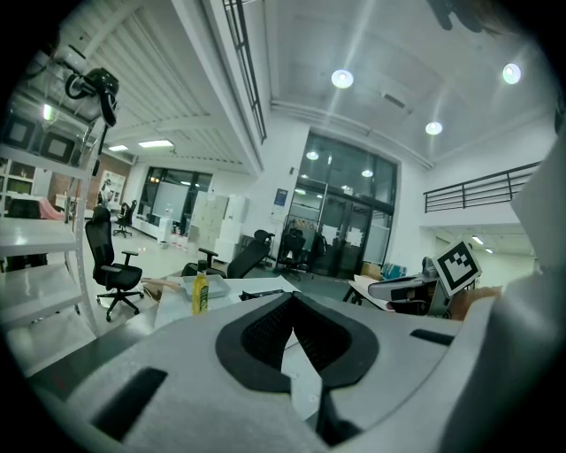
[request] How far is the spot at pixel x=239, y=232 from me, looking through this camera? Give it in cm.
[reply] 306.5 centimeters
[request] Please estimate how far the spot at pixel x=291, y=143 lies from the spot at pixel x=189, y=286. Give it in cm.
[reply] 422.6 centimeters
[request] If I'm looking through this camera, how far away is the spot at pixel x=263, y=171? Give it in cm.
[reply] 356.8 centimeters
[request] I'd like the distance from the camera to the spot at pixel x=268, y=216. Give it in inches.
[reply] 138.5 inches
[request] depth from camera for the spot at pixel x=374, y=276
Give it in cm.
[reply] 333.2 centimeters
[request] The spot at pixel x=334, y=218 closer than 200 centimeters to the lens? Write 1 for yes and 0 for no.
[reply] 0
